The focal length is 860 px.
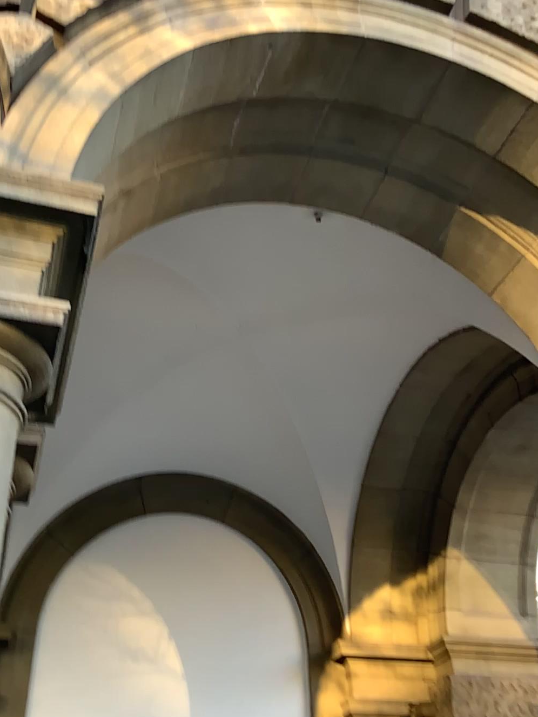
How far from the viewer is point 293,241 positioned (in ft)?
15.5

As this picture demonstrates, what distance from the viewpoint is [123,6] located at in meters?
3.10

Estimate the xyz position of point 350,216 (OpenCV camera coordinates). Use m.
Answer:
(0.43, -0.75, 4.52)

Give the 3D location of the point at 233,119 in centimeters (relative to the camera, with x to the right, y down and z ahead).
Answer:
(-16, -105, 380)

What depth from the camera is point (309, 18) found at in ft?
11.4

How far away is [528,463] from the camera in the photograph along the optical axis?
13.7ft

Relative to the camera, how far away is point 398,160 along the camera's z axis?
13.7ft

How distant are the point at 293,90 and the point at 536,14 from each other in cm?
121

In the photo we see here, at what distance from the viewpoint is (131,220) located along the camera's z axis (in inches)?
157

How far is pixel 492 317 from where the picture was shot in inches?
184

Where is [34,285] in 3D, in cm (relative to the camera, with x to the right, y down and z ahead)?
(-66, -21, 247)

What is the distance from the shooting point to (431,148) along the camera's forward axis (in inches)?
161

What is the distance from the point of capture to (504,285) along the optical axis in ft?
14.3
